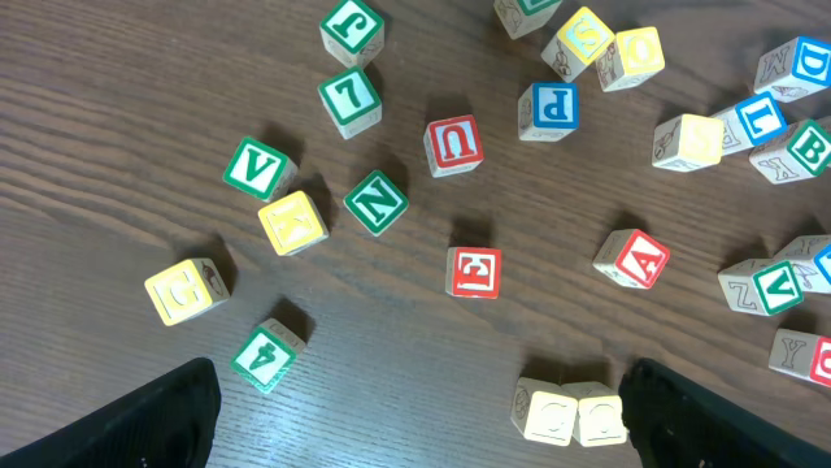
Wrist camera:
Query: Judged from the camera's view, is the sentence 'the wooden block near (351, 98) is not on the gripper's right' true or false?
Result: true
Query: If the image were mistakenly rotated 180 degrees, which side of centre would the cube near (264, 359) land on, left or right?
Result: right
